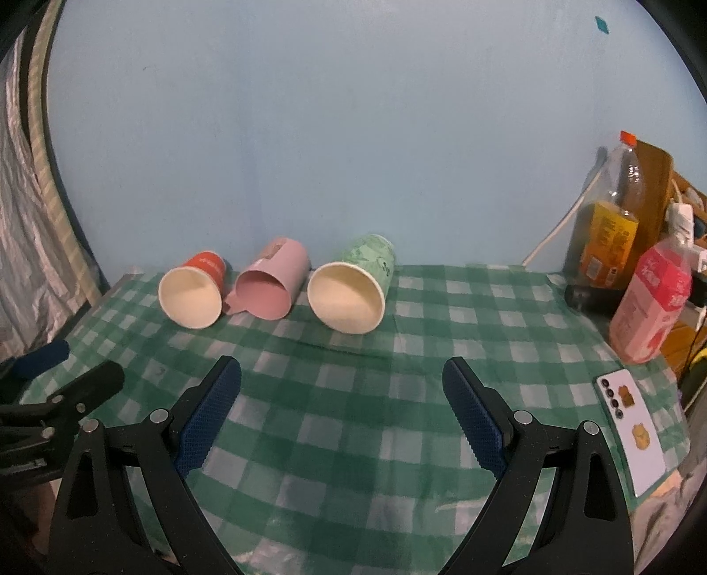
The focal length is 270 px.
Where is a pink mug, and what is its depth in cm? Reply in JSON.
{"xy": [266, 288], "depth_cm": 35.1}
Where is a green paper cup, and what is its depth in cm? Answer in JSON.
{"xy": [347, 292], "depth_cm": 34.6}
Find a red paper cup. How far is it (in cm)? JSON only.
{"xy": [190, 290], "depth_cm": 32.5}
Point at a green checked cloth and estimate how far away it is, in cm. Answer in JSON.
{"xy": [342, 464], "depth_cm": 18.5}
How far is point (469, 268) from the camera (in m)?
0.387
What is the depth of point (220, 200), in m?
0.375
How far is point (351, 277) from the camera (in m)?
0.332
